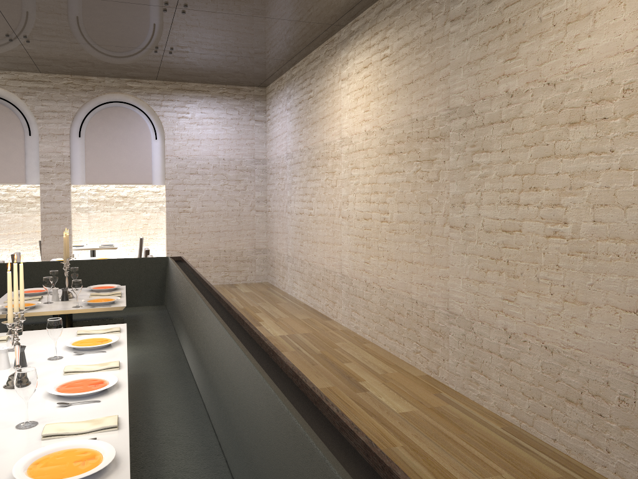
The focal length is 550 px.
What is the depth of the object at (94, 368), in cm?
299.0
